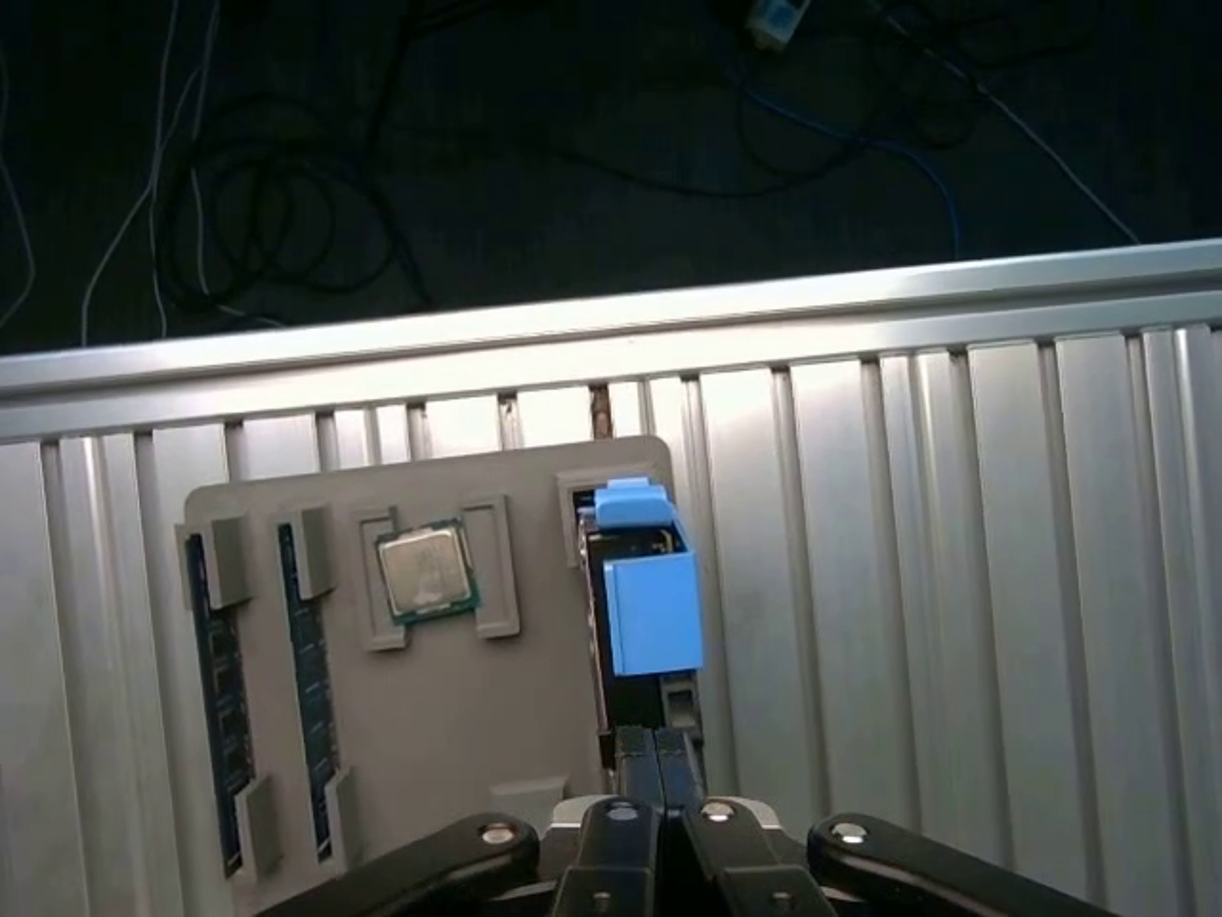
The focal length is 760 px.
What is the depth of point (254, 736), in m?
0.32
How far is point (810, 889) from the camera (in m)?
0.09
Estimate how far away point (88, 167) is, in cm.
115.5
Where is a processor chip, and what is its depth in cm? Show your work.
Position in the image: (426, 562)
Edge pixels: (418, 527), (436, 615)
Size in pixels = √((436 - 418)² + (615 - 527)²) = 90 px
Physical size ≈ 3.7 cm
Distance from the camera = focal length · physical size / size in pixels = 760 · 3.7 / 90 = 31.2 cm
